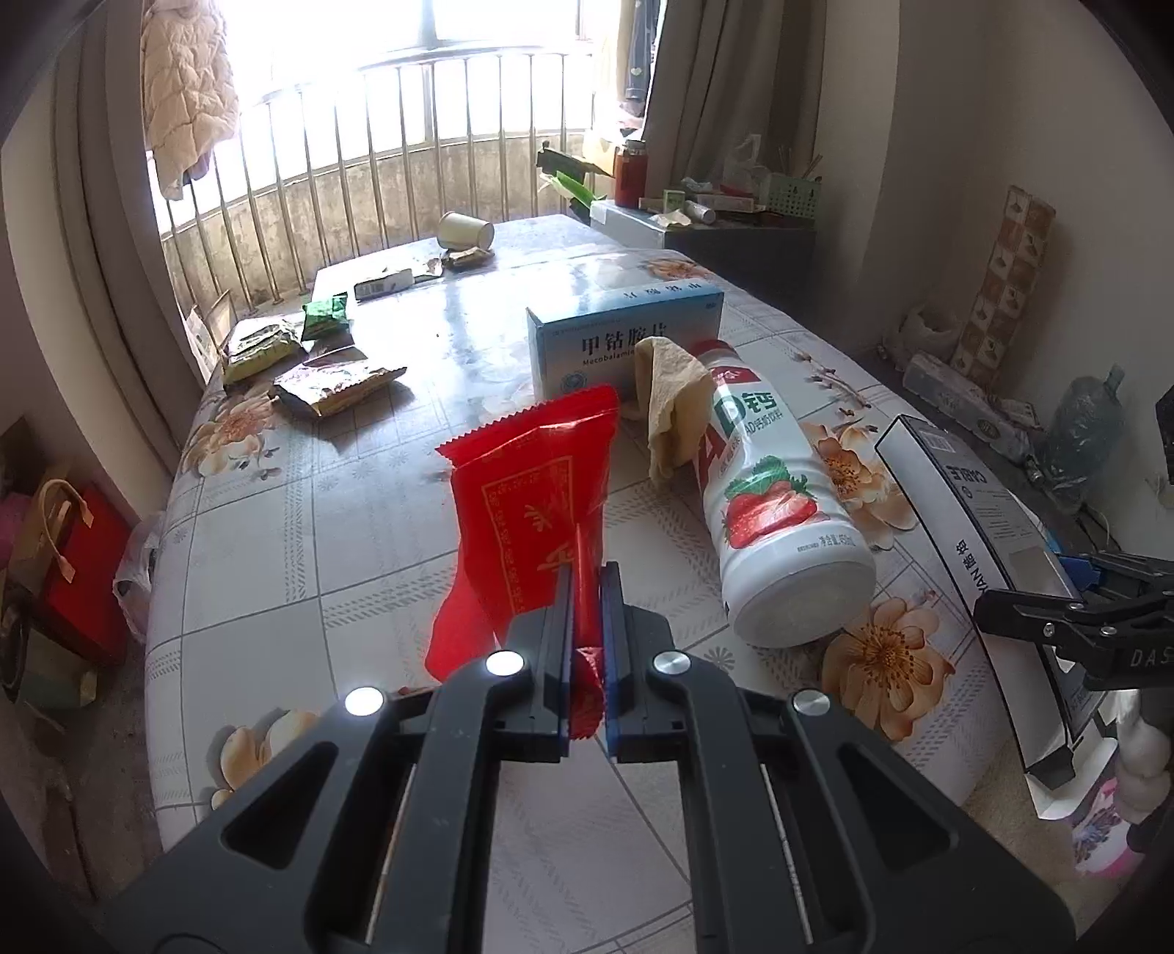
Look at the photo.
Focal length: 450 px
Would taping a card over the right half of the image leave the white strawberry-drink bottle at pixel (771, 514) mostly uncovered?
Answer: no
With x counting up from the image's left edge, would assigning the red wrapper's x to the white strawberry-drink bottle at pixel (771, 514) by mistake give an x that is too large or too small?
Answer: too small
